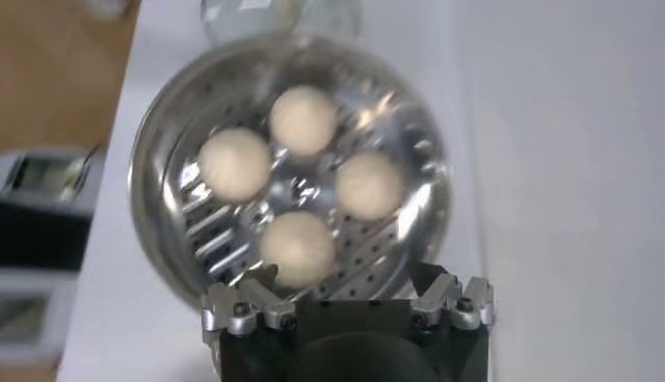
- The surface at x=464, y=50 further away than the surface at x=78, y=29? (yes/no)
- No
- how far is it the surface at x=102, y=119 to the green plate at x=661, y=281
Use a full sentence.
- This photo doesn't show any green plate.
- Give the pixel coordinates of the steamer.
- x=145, y=181
